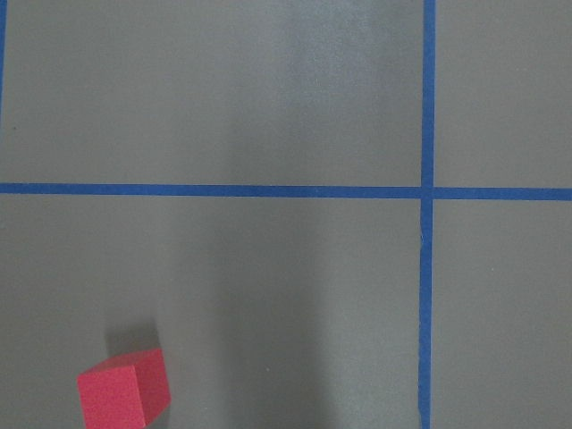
the spot at (86, 93) distance to camera: 38.5 centimetres
proximity winner the spot at (86, 400) vs the spot at (7, 182): the spot at (86, 400)
Euclidean distance the spot at (14, 270) to the spot at (86, 93): 18.0 centimetres
the spot at (14, 270) depth: 38.9 centimetres
lens-to-spot at (172, 256) distance: 37.3 centimetres
measured depth of the spot at (438, 389): 34.6 centimetres
the spot at (438, 389) to the spot at (7, 182) straight line: 43.4 centimetres
